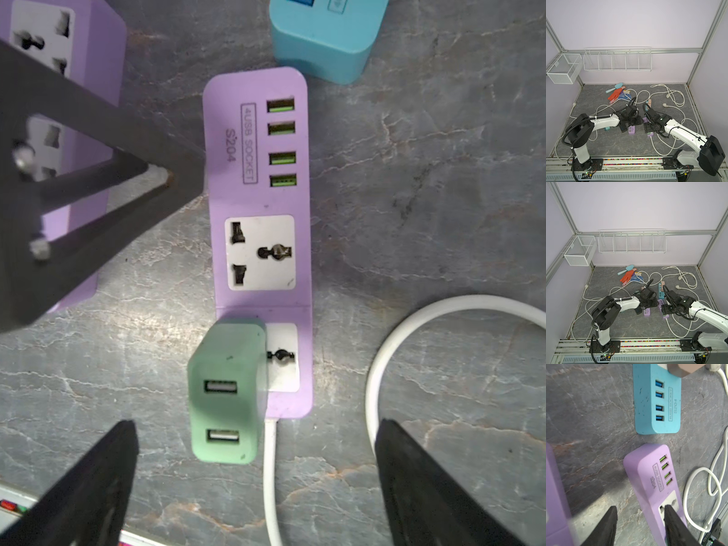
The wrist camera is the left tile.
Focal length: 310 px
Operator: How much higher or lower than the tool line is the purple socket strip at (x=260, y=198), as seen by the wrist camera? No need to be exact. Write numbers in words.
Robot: five centimetres up
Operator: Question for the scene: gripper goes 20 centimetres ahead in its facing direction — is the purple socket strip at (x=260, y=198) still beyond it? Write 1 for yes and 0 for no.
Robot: 0
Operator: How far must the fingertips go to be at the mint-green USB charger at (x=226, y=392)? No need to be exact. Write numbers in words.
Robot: two centimetres
